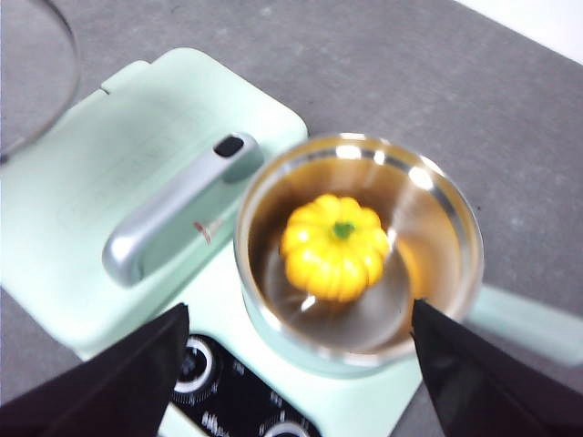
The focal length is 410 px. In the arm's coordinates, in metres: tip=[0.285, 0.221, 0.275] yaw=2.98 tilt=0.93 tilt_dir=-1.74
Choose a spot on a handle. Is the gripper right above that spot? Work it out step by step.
Handle: pixel (173, 213)
Spot straight below the gripper: (294, 407)
Gap right in the picture ~ -0.083 m
Gap up in the picture ~ 0.108 m
Picture right, in the arm's axes = (cos(yaw), sin(yaw)) = (cos(2.98), sin(2.98)) = (-0.987, 0.161)
Picture up, in the arm's axes = (-sin(yaw), cos(yaw)) = (-0.161, -0.987)
Move = gap right * picture right + gap up * picture up = -0.083 * (-0.987, 0.161) + 0.108 * (-0.161, -0.987) = (0.065, -0.120) m
Goal = tip + move = (0.285, 0.221) + (0.065, -0.120) = (0.350, 0.101) m
Length of the move = sqrt(0.065**2 + (-0.120)**2) = 0.136 m
Lined up (within 0.02 m)? 0.136 >= 0.02, so no
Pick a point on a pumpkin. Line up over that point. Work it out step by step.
Pumpkin: pixel (334, 246)
Spot straight below the gripper: (294, 407)
Gap right in the picture ~ 0.026 m
Gap up in the picture ~ 0.097 m
Picture right, in the arm's axes = (cos(yaw), sin(yaw)) = (cos(2.98), sin(2.98)) = (-0.987, 0.161)
Picture up, in the arm's axes = (-sin(yaw), cos(yaw)) = (-0.161, -0.987)
Move = gap right * picture right + gap up * picture up = 0.026 * (-0.987, 0.161) + 0.097 * (-0.161, -0.987) = (-0.041, -0.092) m
Goal = tip + move = (0.285, 0.221) + (-0.041, -0.092) = (0.244, 0.129) m
Length of the move = sqrt((-0.041)**2 + (-0.092)**2) = 0.101 m
Lined up before moving (within 0.02 m)? 0.101 >= 0.02, so no
